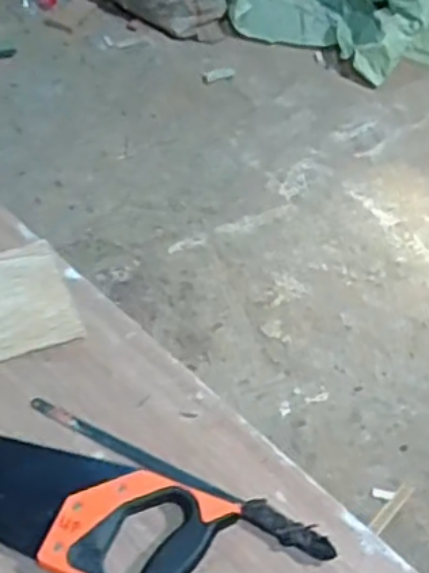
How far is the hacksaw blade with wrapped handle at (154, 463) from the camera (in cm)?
71.5
